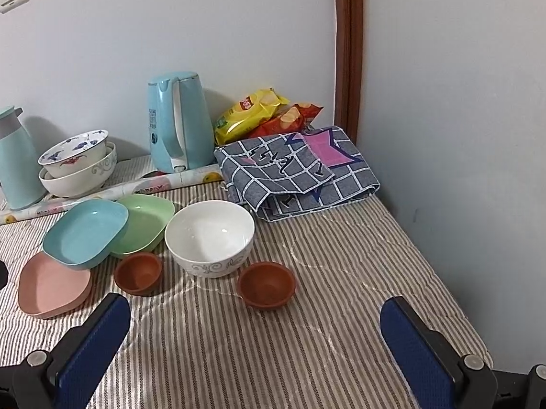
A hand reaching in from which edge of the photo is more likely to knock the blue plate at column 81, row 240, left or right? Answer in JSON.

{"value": "left"}

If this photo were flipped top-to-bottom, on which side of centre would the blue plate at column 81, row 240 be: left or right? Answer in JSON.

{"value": "left"}

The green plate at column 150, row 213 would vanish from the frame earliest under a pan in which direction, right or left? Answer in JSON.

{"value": "right"}

